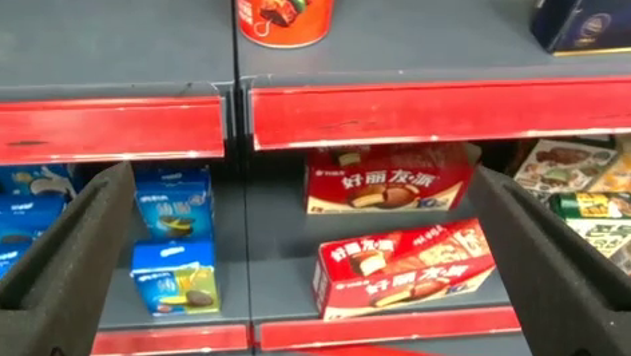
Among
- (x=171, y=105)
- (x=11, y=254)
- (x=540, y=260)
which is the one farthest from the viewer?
(x=11, y=254)

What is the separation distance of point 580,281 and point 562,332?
1.1 centimetres

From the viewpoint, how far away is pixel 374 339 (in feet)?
2.174

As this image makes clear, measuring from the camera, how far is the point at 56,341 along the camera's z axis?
73mm

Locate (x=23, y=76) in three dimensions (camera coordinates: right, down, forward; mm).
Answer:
(-194, -67, 273)

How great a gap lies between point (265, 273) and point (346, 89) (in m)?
0.433

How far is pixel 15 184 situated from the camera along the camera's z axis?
1.948 ft

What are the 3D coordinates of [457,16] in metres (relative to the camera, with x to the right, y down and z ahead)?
(0.113, -0.130, 0.366)

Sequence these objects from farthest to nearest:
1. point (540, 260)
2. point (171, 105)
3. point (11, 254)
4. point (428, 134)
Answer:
point (11, 254) → point (428, 134) → point (171, 105) → point (540, 260)

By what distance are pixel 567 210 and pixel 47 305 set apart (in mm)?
645

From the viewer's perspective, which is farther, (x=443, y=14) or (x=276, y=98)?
(x=443, y=14)

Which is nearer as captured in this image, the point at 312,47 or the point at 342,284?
the point at 312,47

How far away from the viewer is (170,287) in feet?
1.791

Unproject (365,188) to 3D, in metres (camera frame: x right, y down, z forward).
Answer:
(0.078, 0.016, 0.713)

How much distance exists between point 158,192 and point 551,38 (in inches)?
18.58

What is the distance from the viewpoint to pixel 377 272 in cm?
56.7

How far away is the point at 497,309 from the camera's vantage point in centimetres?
67.8

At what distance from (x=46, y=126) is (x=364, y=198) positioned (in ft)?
1.752

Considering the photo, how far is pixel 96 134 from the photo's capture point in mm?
283

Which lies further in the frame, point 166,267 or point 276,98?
point 166,267

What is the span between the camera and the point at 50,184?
59.3cm

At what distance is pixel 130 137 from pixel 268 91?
99mm

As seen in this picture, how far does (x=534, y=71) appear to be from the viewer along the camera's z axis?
32.6cm
